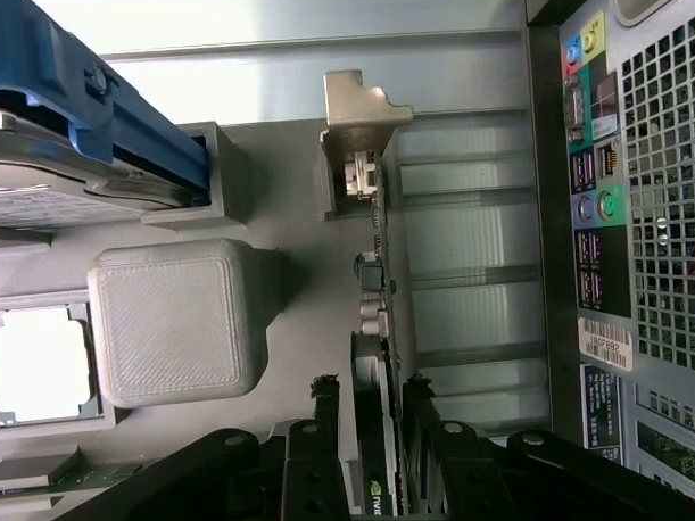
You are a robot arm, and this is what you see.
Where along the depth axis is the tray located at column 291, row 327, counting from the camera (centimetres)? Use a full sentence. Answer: From the viewpoint of this photo, the tray located at column 291, row 327 is 21.7 centimetres away.
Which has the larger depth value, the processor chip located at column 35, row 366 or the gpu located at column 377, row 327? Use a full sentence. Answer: Of the processor chip located at column 35, row 366 and the gpu located at column 377, row 327, the one farther from the camera is the processor chip.
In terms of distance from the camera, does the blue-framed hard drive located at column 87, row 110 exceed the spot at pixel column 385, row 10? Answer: No
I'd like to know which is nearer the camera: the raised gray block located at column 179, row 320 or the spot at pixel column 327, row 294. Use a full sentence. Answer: In the depth comparison of the raised gray block located at column 179, row 320 and the spot at pixel column 327, row 294, the closer one is the raised gray block located at column 179, row 320.
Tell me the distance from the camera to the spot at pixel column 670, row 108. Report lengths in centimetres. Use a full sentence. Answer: The spot at pixel column 670, row 108 is at a depth of 14.7 centimetres.
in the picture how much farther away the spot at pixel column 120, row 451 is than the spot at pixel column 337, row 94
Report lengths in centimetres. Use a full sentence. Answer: The distance from the camera to the spot at pixel column 120, row 451 exceeds that to the spot at pixel column 337, row 94 by 11.6 centimetres.
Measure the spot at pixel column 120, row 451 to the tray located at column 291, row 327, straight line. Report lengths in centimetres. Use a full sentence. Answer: The segment joining the spot at pixel column 120, row 451 and the tray located at column 291, row 327 has a length of 10.2 centimetres.
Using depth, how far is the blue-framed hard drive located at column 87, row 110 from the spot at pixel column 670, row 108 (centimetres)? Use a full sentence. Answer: The direct distance between the blue-framed hard drive located at column 87, row 110 and the spot at pixel column 670, row 108 works out to 17.0 centimetres.
